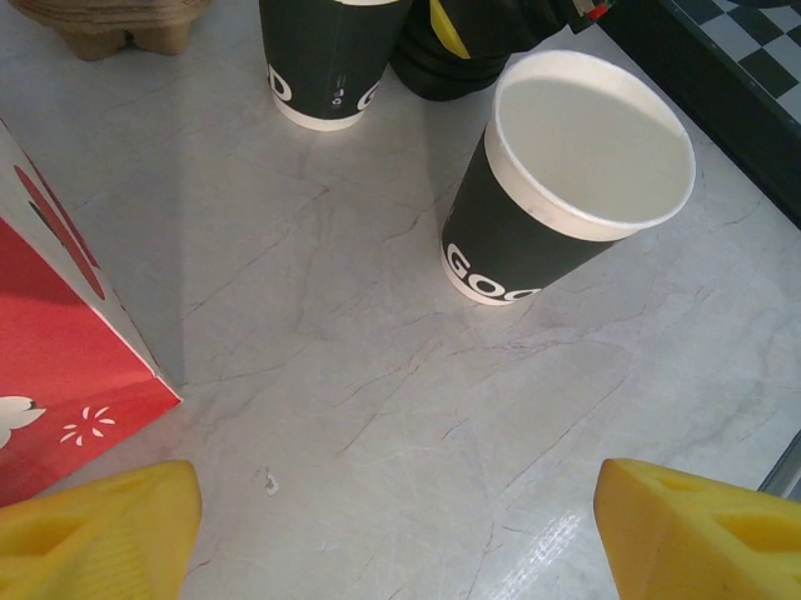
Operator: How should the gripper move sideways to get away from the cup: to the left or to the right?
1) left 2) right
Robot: 1) left
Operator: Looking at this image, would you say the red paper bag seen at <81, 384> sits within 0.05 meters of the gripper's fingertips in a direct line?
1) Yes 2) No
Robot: 2) No
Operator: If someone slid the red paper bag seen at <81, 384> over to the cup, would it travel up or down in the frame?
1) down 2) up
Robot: 2) up
